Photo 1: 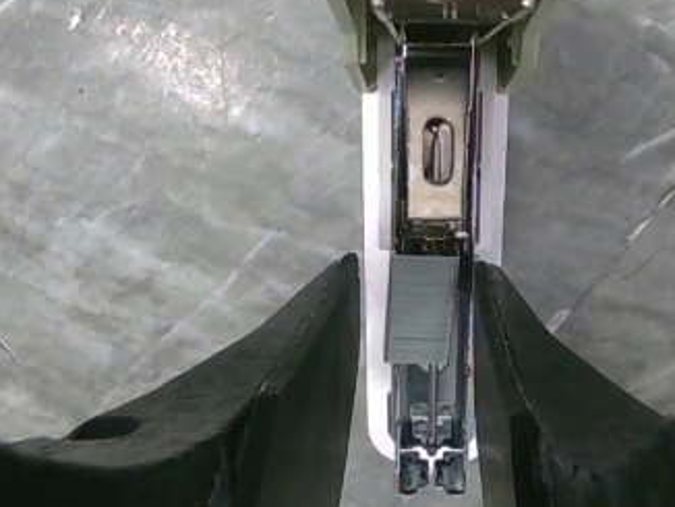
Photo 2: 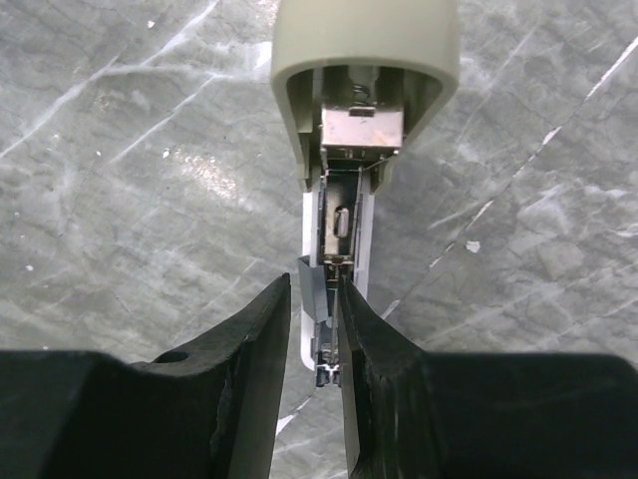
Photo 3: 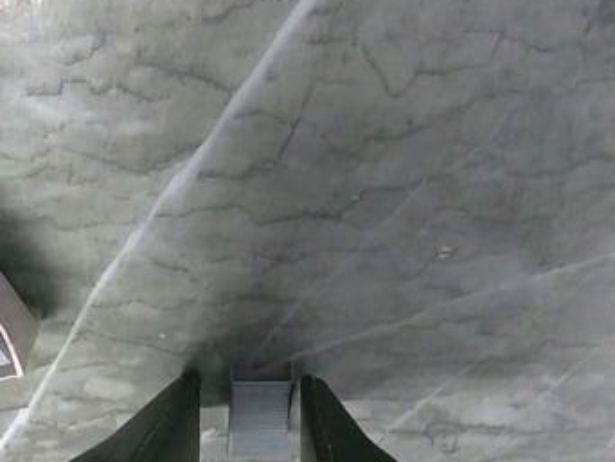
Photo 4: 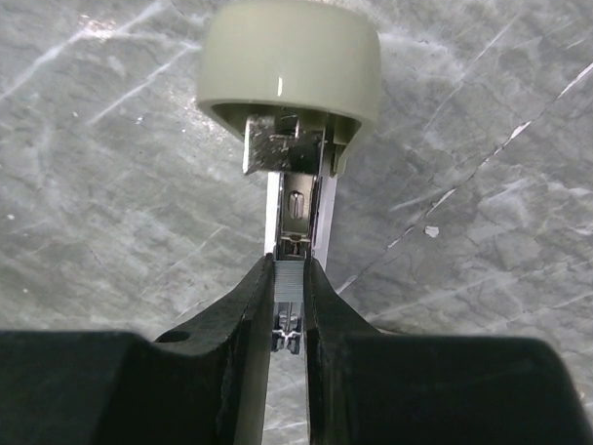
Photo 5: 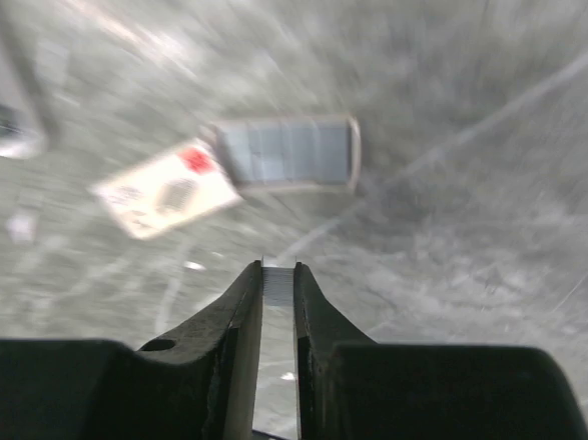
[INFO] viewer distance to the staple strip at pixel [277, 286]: 153 millimetres
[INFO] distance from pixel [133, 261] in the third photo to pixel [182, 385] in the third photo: 25 millimetres
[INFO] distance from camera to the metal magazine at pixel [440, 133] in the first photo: 135 millimetres
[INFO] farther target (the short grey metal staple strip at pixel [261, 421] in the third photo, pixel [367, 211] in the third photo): The short grey metal staple strip at pixel [261, 421] in the third photo
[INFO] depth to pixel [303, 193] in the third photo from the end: 121 millimetres
